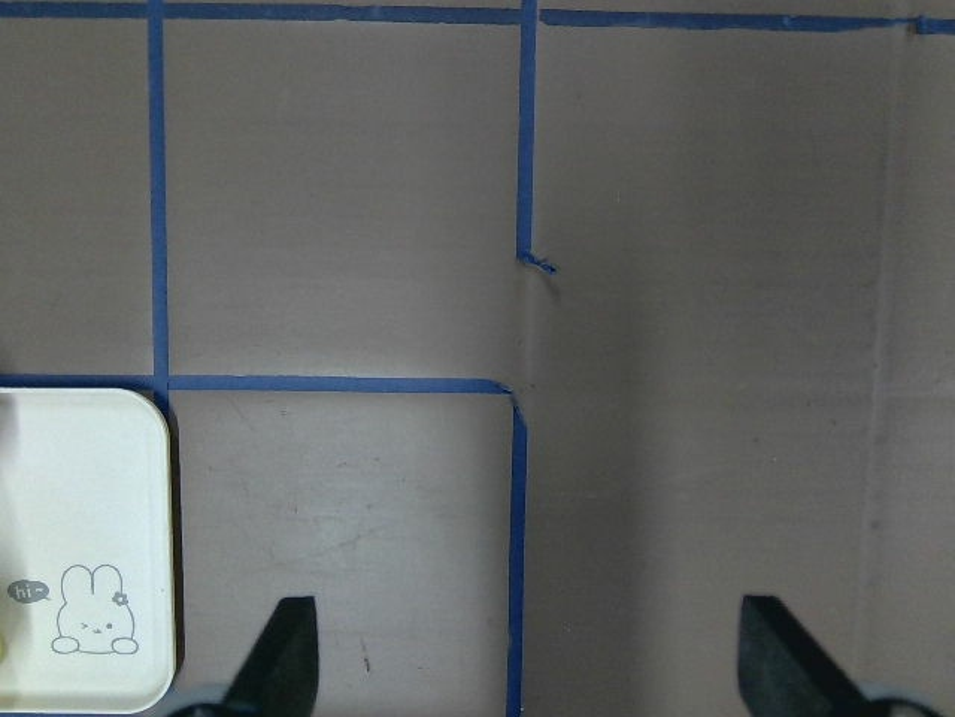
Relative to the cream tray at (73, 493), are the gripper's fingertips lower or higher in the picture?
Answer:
lower
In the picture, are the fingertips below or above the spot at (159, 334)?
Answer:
below
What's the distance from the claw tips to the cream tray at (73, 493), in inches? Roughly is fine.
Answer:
17 in
